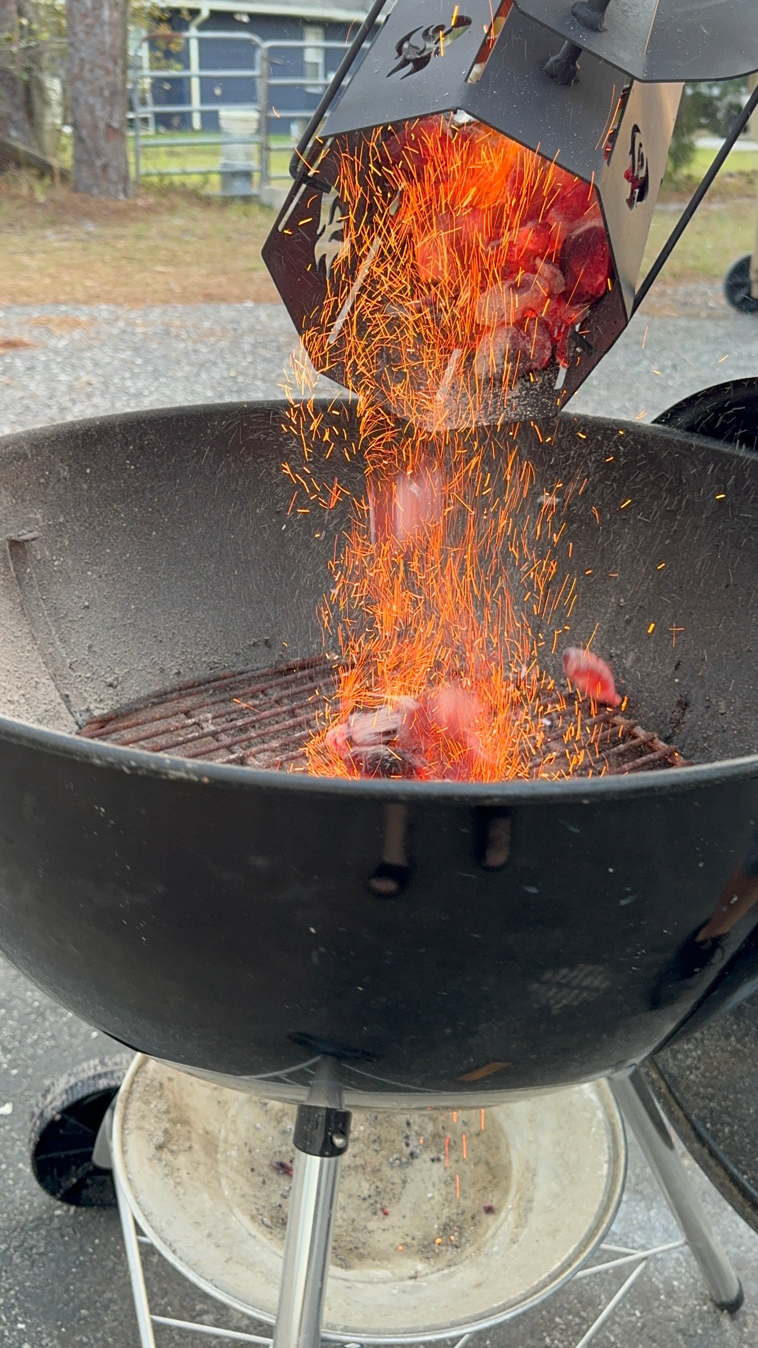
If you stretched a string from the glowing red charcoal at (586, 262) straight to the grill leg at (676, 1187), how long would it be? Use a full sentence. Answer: The actual distance between the glowing red charcoal at (586, 262) and the grill leg at (676, 1187) is close to 0.74 m.
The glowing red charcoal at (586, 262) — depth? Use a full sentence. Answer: The scene depth at the glowing red charcoal at (586, 262) is 1.40 m.
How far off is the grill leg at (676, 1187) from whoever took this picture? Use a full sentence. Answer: The picture puts the grill leg at (676, 1187) at a depth of 1.51 m.
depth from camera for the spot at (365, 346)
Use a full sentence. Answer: The distance from the camera to the spot at (365, 346) is 1.54 m.
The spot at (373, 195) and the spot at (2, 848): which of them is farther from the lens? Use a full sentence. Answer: Given the spot at (373, 195) and the spot at (2, 848), the farther one from the lens is the spot at (373, 195).
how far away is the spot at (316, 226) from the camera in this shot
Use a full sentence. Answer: Looking through the camera, the spot at (316, 226) is about 1.45 m away.
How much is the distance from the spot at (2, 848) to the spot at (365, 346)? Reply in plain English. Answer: Straight-line distance, the spot at (2, 848) to the spot at (365, 346): 0.58 m.
